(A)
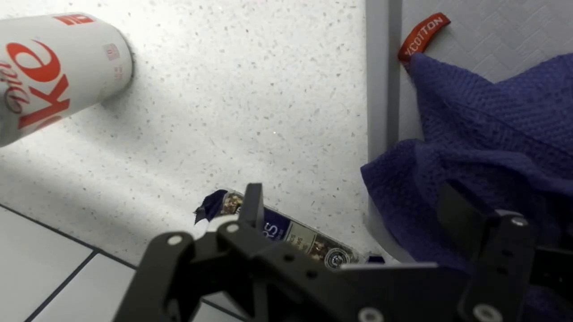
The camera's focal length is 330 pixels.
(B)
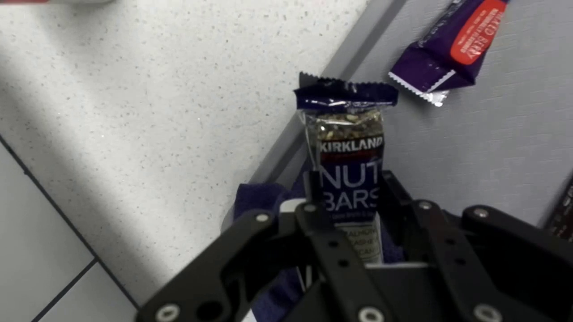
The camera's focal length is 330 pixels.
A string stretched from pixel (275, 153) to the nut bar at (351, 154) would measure 12.5 cm.
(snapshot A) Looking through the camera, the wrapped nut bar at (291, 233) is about 26.1 cm away.
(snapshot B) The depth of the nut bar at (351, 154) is 14.6 cm.
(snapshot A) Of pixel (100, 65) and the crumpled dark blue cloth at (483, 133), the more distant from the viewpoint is pixel (100, 65).
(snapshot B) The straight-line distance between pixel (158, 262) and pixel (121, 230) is 5.3 cm.
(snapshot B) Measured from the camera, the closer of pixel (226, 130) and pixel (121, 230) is pixel (226, 130).
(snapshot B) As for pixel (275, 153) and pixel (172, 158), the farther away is pixel (172, 158).
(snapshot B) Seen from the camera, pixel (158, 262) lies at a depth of 36.6 cm.
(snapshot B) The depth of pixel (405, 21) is 22.2 cm.
